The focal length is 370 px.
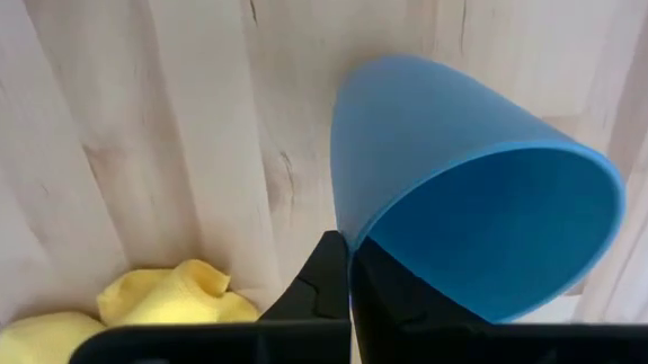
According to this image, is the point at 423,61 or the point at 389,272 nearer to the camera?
the point at 389,272

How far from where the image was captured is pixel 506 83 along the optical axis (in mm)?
197

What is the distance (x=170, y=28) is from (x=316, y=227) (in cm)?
13.3

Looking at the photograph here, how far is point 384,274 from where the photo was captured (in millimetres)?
77

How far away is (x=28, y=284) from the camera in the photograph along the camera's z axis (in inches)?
8.73

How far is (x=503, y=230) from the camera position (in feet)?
0.451

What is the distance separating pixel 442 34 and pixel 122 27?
15.1cm

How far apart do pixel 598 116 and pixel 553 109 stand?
0.030 m

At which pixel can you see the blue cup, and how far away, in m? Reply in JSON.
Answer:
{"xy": [470, 215], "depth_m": 0.148}

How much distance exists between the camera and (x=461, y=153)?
0.083 meters

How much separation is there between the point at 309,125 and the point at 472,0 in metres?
0.100

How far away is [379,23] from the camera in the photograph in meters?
0.175

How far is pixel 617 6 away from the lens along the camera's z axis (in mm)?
185

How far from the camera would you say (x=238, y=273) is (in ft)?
0.776

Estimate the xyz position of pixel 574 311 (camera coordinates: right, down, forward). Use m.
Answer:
(0.204, 0.106, 0.296)

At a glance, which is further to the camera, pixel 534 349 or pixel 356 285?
pixel 356 285

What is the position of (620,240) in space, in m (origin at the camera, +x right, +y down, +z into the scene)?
(0.215, 0.042, 0.264)

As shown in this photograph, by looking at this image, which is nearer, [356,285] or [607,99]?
[356,285]
